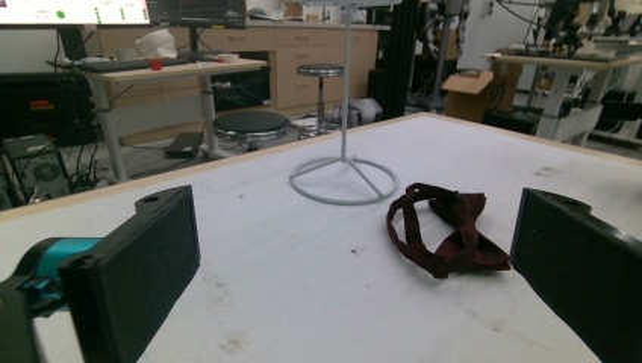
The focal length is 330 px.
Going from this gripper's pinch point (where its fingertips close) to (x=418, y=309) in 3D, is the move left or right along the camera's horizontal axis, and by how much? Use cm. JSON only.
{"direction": "right", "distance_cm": 5.9}

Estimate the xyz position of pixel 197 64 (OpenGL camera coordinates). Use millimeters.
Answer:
(-546, 519, -1445)

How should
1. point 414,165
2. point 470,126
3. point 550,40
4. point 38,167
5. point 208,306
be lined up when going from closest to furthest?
point 208,306, point 414,165, point 470,126, point 38,167, point 550,40

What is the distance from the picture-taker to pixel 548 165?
0.49m

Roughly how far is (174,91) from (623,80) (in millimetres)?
3188

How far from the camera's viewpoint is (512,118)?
198.0 centimetres

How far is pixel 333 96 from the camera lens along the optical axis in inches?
127.41

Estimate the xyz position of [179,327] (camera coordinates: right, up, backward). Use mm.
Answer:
(-92, -95, -212)

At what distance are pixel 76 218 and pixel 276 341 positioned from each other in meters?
0.25

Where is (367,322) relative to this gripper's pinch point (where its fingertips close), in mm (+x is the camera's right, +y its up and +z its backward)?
(21, -88, -107)

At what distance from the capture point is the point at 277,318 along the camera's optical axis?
0.726 feet

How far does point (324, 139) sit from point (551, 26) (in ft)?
6.63

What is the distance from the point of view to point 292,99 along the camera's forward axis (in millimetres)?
3006

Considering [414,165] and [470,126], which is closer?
[414,165]

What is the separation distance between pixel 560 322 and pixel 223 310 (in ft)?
0.76

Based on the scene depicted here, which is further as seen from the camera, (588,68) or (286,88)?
(286,88)

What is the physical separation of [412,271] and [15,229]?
1.190 feet

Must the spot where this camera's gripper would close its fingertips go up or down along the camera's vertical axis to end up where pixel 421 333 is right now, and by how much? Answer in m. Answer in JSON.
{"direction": "down", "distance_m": 0.092}

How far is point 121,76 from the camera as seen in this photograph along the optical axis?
3.861 ft

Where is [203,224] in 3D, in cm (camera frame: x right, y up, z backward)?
(-11.5, -4.2, -32.2)

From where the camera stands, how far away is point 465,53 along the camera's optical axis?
3924mm

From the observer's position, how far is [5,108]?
79.10 inches

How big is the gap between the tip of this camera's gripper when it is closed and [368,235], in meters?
0.21

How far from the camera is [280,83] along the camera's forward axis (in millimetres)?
2879

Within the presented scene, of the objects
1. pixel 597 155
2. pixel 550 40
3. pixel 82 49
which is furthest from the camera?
pixel 550 40

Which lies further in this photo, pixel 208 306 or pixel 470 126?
pixel 470 126

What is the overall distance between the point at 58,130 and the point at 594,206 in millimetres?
2786
